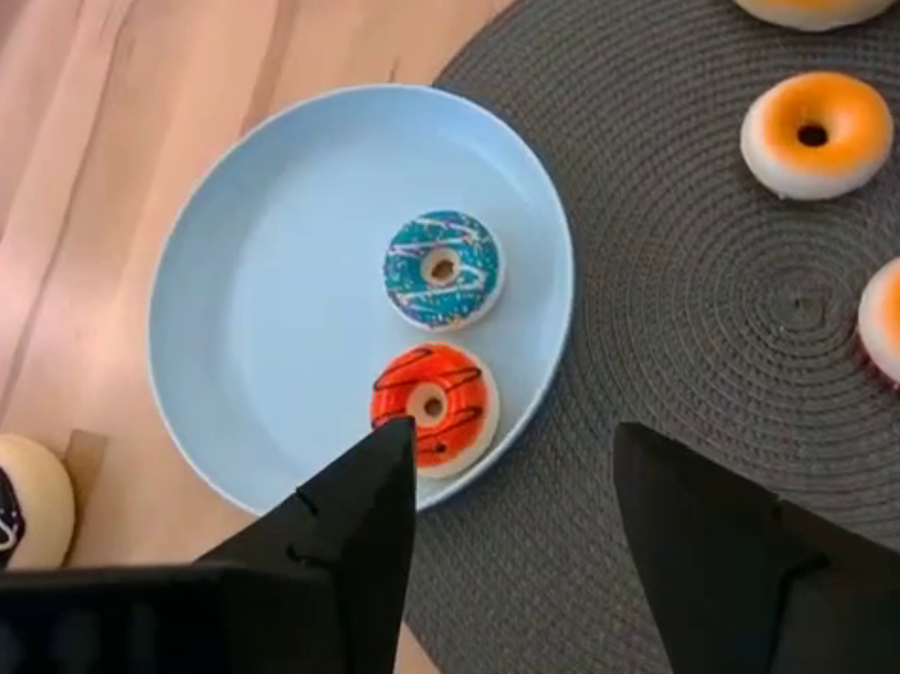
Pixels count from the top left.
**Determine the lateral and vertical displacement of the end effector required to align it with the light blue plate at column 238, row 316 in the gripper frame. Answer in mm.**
The gripper should go 113 mm left and 28 mm down.

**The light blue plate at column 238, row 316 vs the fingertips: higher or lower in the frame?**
In the frame, the light blue plate at column 238, row 316 appears higher than the fingertips.

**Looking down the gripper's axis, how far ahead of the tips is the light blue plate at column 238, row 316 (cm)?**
Approximately 16.4 cm.

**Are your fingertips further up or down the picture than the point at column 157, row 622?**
The fingertips are further up in the picture.

